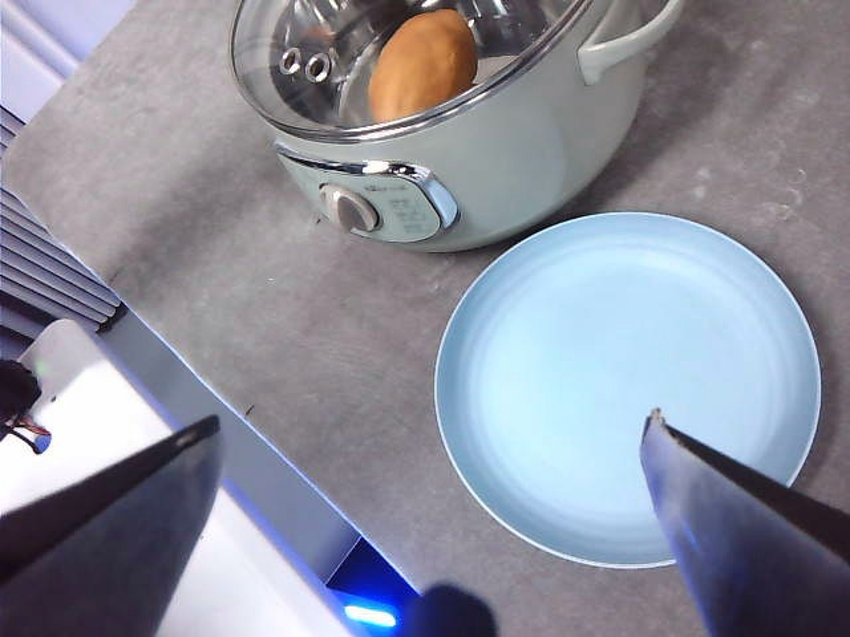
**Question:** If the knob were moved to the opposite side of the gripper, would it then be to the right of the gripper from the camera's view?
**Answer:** yes

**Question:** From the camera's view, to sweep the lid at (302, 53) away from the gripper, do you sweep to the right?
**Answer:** no

